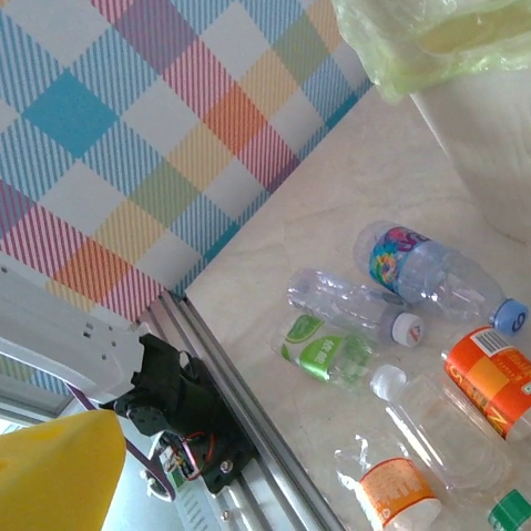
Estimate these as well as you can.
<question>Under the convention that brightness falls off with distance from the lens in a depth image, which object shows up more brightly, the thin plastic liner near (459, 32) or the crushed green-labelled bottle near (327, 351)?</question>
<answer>The thin plastic liner.</answer>
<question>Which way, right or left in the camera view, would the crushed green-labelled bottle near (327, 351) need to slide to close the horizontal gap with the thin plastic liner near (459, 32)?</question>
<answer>Right.</answer>
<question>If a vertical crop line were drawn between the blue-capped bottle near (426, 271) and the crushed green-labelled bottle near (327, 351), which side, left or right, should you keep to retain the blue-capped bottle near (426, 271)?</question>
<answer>Right.</answer>
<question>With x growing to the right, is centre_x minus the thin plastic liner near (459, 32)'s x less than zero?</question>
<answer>Yes.</answer>
